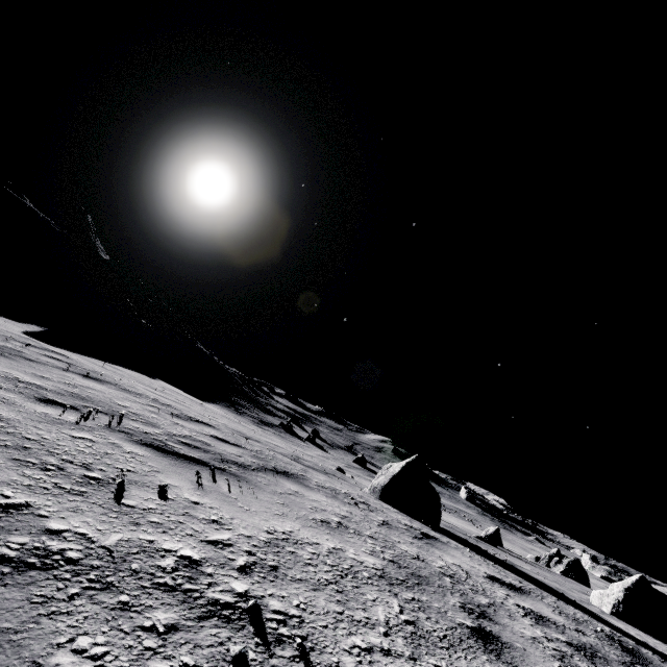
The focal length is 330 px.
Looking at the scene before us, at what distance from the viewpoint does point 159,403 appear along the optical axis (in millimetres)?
6211

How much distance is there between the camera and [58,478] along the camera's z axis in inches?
71.2

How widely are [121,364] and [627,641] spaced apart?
17903 millimetres

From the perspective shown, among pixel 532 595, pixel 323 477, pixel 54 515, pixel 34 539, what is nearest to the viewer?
pixel 34 539

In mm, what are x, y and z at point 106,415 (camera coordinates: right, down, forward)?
(-2544, 918, 3742)

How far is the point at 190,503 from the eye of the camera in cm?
218

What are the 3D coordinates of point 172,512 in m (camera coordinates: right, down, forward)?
(-0.94, 1.04, 1.94)

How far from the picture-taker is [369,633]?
5.03 ft

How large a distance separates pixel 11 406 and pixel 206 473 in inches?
64.1

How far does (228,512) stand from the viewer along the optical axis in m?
2.32

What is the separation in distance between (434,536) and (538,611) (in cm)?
173

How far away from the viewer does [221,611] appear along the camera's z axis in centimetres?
129

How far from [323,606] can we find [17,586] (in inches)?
47.5

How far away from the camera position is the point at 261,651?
1.15 meters

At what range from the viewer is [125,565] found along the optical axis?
1329 mm

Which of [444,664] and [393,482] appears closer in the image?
[444,664]

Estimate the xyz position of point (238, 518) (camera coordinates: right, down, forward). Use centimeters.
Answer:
(-65, 126, 228)

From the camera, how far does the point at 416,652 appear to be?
1540mm

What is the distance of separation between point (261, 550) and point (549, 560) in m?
23.2

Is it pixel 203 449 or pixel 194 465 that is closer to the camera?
pixel 194 465

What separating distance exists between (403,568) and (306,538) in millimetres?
917

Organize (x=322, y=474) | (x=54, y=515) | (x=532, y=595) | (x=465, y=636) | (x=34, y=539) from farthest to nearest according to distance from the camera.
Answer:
(x=322, y=474), (x=532, y=595), (x=465, y=636), (x=54, y=515), (x=34, y=539)

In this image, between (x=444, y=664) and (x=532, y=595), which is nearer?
(x=444, y=664)
